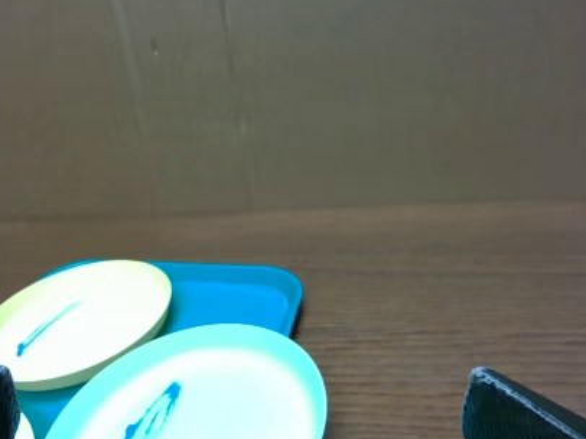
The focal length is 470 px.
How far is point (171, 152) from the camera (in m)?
0.650
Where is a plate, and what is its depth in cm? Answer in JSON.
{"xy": [202, 410], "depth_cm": 32.8}
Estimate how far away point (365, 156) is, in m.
0.581
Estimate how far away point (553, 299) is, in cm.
38.4
